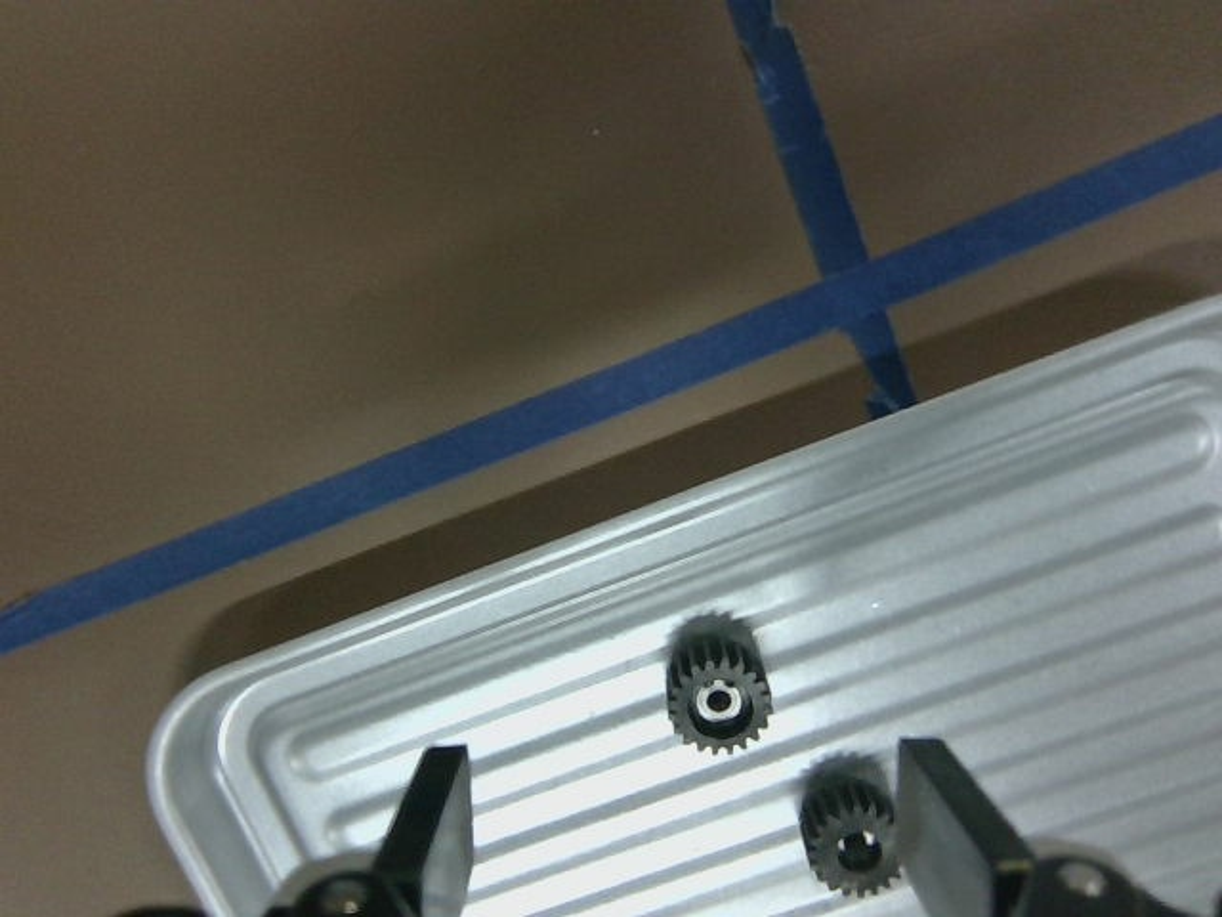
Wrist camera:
> Facing the lens head-on, would the ribbed metal tray at (982, 572) be off to your left or right?
Left
> For the ribbed metal tray at (982, 572) to come early in a sideways sweep across the picture, which side should the sweep start on, right or left?
Right
